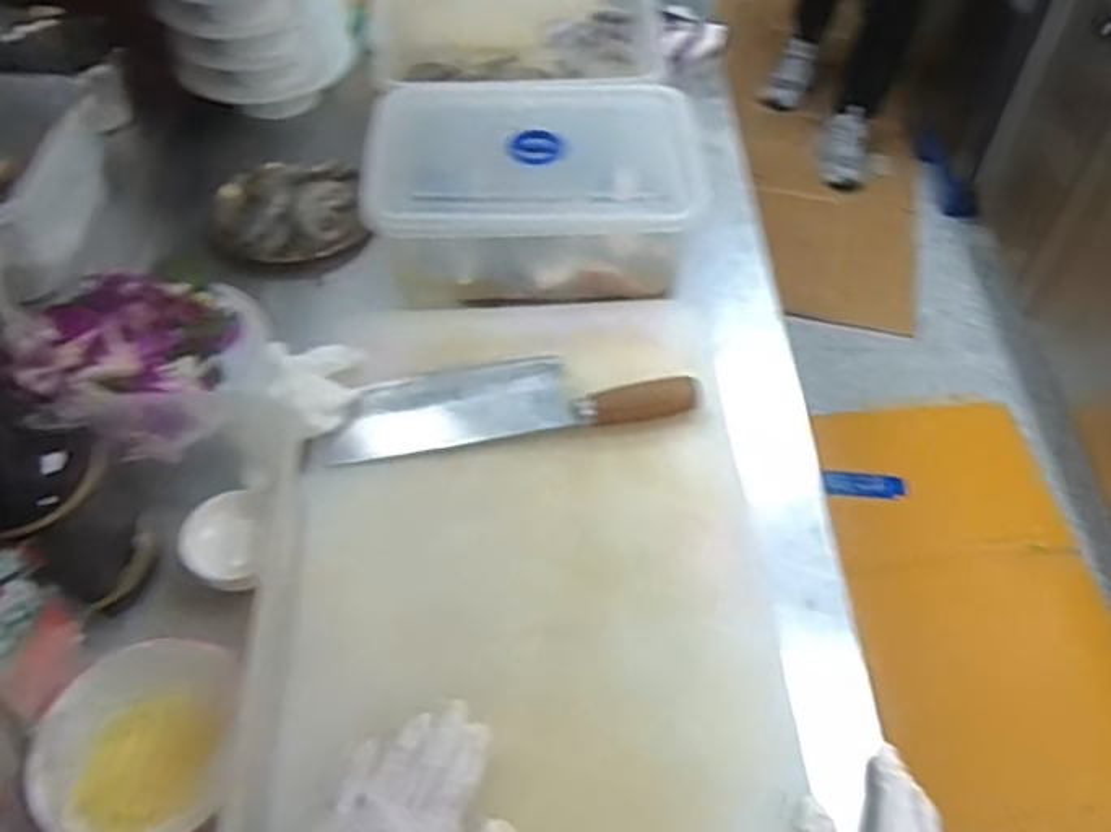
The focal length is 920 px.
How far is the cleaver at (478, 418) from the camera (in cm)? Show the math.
Endpoints: (309, 441), (694, 383)
Real span ≈ 32.5 cm
Span in the image = √((694 - 309)² + (441 - 383)²) = 389 px
Distance = focal length × real span / span in the image = 920 × 32.5 / 389 = 76.9 cm
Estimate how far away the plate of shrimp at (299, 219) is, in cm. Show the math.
Endpoints: (211, 230), (368, 231)
Real span ≈ 16.0 cm
Span in the image = √((368 - 211)² + (231 - 230)²) = 157 px
Distance = focal length × real span / span in the image = 920 × 16.0 / 157 = 93.8 cm
